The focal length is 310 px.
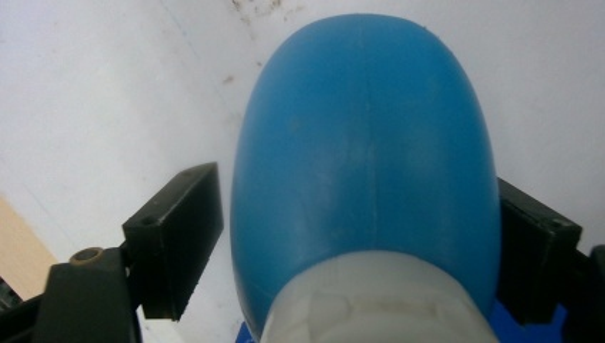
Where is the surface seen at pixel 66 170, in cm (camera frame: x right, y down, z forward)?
(-18.1, -0.1, 23.6)

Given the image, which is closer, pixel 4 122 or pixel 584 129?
pixel 584 129

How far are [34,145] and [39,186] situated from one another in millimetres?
34

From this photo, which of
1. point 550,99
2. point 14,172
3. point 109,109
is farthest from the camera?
point 14,172

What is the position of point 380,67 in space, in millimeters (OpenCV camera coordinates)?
(13, -17, 51)

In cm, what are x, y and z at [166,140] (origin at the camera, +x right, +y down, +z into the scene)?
(-9.8, -2.2, 22.2)

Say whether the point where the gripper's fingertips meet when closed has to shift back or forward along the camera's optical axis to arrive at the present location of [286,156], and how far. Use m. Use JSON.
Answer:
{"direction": "back", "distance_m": 0.061}

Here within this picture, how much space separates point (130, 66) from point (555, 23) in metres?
0.266

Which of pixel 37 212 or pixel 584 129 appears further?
pixel 37 212

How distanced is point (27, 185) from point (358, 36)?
296mm

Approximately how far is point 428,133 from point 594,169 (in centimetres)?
23.8

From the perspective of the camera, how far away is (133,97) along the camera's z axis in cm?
21.3

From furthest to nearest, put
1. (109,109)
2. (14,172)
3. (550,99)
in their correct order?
1. (14,172)
2. (109,109)
3. (550,99)

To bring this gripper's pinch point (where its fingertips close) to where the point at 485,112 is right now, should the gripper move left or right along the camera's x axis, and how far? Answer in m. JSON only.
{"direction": "right", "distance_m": 0.109}

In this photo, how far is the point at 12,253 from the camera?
0.266 m

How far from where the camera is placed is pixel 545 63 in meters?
0.189

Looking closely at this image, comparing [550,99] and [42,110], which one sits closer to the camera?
[550,99]

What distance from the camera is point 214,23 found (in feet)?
0.637

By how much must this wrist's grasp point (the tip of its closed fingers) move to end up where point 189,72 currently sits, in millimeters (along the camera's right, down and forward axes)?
(-85, -68, 93)

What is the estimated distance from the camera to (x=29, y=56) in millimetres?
208

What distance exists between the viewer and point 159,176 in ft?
0.761

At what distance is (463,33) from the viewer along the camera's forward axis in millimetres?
186

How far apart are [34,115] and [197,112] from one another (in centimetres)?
12.1

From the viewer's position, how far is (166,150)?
224 millimetres

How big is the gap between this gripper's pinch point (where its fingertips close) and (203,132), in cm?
13.6

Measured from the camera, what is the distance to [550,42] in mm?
185
